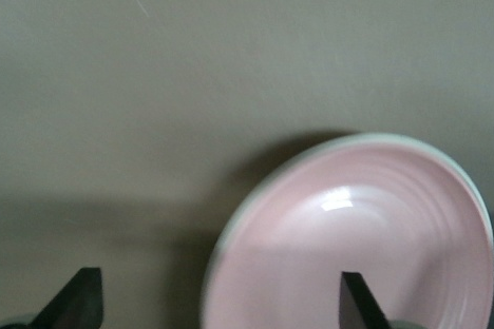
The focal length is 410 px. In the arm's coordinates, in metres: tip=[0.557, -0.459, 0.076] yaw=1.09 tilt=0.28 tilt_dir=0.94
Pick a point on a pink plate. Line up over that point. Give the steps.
Pink plate: at (383, 208)
Going straight down, the gripper lands at: (194, 233)
Offset right in the image ≈ 0.110 m
Offset up in the image ≈ 0.009 m
Image right, in the arm's axes = (cos(yaw), sin(yaw)) = (cos(1.09), sin(1.09)) = (0.462, 0.887)
Image up, in the arm's axes = (-sin(yaw), cos(yaw)) = (-0.887, 0.462)
Move = offset right × image right + offset up × image up = 0.110 × (0.462, 0.887) + 0.009 × (-0.887, 0.462) = (0.043, 0.102) m
Target = tip + move = (0.557, -0.459) + (0.043, 0.102) = (0.600, -0.357) m
Length of the move = √(0.043² + 0.102²) = 0.111 m
Already lined up (within 0.02 m)? 0.111 ≥ 0.02, so no
